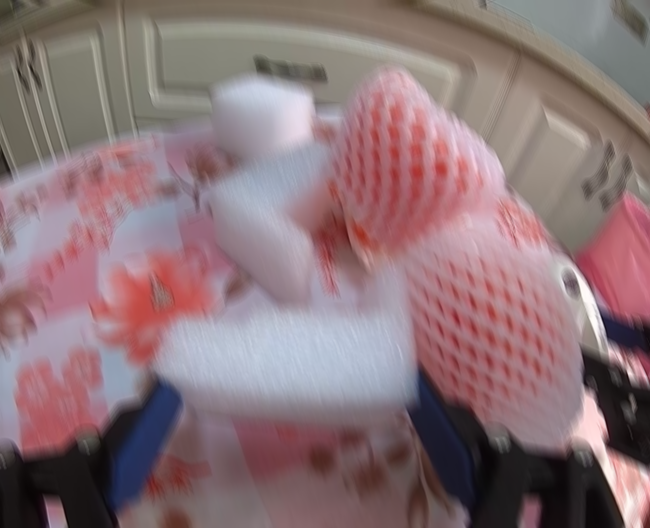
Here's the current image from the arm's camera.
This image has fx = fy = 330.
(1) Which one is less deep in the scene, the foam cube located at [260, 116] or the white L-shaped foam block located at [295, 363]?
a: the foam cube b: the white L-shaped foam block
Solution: b
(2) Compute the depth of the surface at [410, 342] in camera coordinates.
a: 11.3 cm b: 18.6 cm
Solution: a
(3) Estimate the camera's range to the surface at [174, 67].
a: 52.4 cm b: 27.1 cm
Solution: a
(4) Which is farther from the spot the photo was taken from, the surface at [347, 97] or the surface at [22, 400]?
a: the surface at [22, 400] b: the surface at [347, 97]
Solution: b
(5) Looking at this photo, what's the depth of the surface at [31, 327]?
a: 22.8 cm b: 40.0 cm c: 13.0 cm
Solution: c
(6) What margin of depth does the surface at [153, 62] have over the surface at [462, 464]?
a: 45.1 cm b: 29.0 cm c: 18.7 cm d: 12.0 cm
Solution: a
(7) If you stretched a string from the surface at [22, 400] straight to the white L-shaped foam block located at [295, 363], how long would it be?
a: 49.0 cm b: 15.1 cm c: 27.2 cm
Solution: b
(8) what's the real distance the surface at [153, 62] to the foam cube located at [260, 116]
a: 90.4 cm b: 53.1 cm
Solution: b
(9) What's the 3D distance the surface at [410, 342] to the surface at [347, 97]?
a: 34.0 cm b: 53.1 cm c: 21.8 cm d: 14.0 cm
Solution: b
